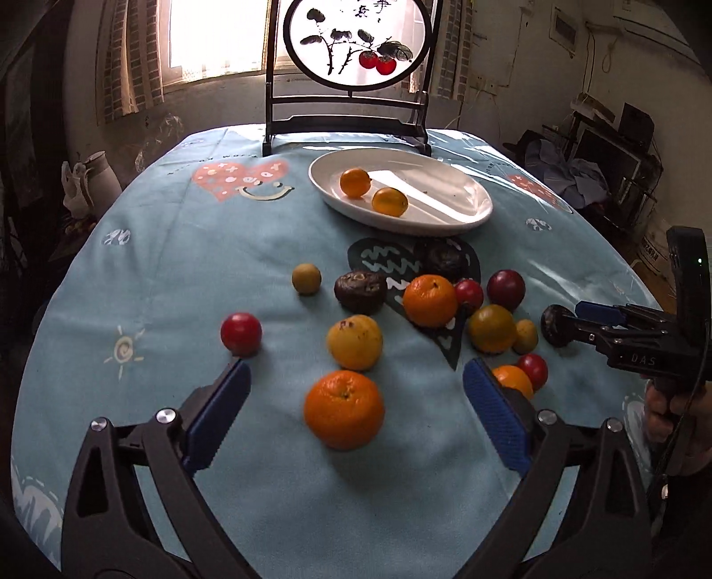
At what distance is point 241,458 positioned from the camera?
12.9 centimetres

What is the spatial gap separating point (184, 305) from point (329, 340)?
0.135m

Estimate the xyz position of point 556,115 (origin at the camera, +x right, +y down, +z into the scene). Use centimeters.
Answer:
(120.5, -99.8, 107.2)

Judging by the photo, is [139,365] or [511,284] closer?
[139,365]

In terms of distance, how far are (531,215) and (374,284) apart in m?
0.342

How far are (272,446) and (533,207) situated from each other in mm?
514

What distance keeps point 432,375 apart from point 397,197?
0.196 metres

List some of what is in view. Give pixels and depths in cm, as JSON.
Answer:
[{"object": "painted screen stand", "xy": [347, 124], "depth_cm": 53.5}, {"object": "yellow fruit", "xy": [354, 342], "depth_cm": 16.7}, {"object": "blue tablecloth", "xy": [177, 249], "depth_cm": 24.7}, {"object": "white plate", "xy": [471, 209], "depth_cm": 35.8}, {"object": "large tangerine", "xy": [344, 409], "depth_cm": 13.0}]

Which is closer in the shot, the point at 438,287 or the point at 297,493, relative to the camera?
the point at 297,493

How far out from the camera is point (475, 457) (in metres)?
0.140

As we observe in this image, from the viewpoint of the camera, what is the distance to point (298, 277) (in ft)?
0.726

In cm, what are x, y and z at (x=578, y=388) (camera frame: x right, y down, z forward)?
(20.2, 9.6, 17.2)

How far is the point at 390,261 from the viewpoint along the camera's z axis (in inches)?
10.77

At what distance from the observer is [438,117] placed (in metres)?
1.087

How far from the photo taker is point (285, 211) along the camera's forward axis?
1.040ft

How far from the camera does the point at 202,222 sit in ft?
0.929

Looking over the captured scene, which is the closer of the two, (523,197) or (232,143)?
(523,197)

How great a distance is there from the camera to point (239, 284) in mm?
229
